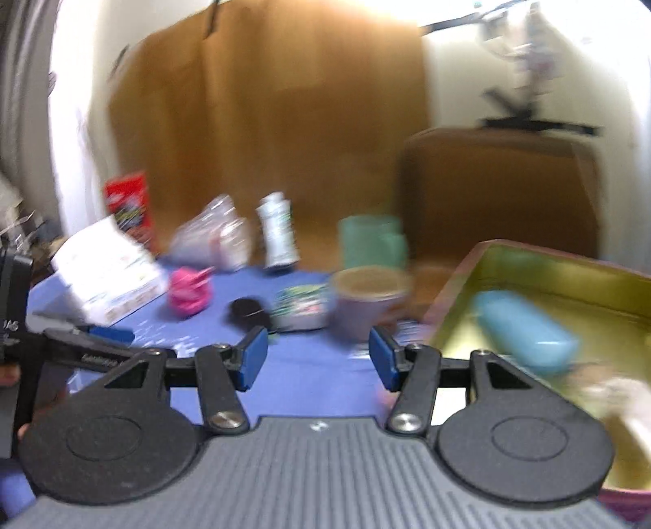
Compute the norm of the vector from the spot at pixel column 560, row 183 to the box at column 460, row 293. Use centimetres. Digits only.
29.7
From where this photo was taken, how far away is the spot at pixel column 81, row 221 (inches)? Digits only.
27.3
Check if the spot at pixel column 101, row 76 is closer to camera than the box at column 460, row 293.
No
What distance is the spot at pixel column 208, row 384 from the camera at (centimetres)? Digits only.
7.0
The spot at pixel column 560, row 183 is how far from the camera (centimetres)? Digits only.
33.7
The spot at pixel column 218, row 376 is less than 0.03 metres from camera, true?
No
